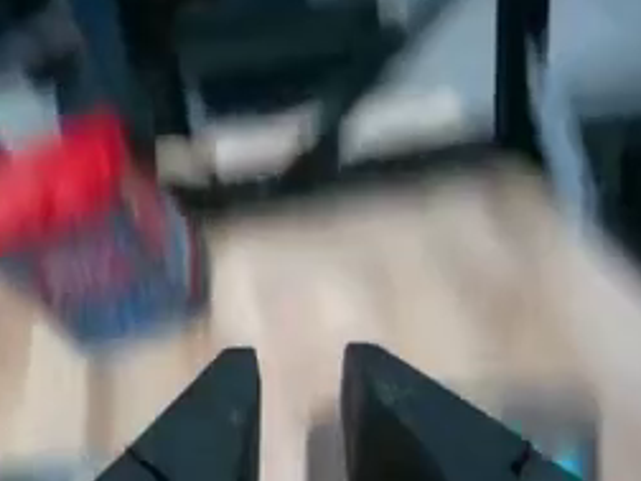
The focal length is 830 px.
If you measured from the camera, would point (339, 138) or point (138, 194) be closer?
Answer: Point (138, 194)
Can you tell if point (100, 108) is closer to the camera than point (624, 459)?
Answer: Yes
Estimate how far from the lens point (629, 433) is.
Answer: 497 mm
